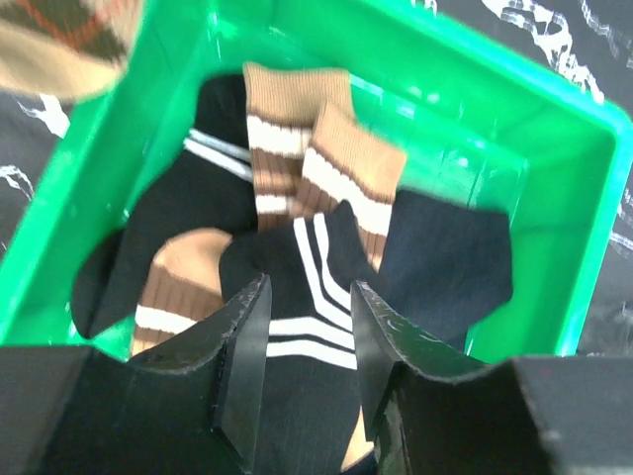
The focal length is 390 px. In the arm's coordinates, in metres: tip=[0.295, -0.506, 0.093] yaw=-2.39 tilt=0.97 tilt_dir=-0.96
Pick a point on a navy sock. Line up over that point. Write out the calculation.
Navy sock: at (445, 257)
Where the gripper would land: (302, 288)
Offset right in the picture: about 0.089 m
Offset up in the picture: about 0.017 m
Picture right, in the arm's axes = (cos(yaw), sin(yaw)) = (cos(-2.39), sin(-2.39)) = (-0.731, -0.683)
Picture up, in the arm's axes = (-sin(yaw), cos(yaw)) = (0.683, -0.731)
Move = offset right * picture right + offset up * picture up = 0.089 * (-0.731, -0.683) + 0.017 * (0.683, -0.731) = (-0.053, -0.073) m
Target = tip + move = (0.295, -0.506) + (-0.053, -0.073) = (0.242, -0.579) m
Length of the move = sqrt((-0.053)^2 + (-0.073)^2) = 0.090 m
Already lined up (within 0.02 m)? 0.090 >= 0.02, so no
